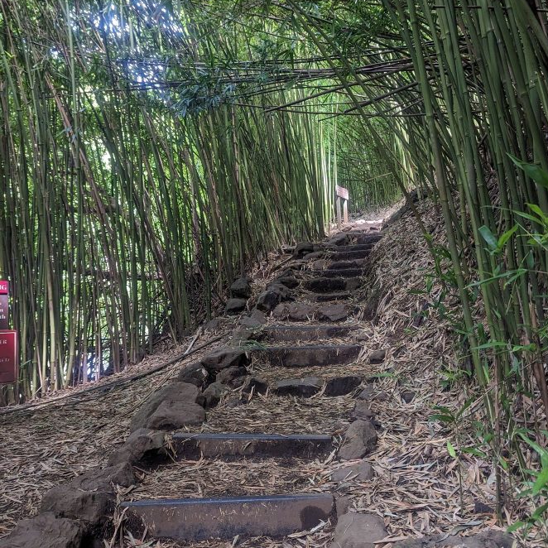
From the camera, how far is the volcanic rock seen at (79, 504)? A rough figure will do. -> 12 ft.
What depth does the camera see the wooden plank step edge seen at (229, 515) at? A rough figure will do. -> 12 ft.
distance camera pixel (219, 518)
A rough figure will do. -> 12 ft.
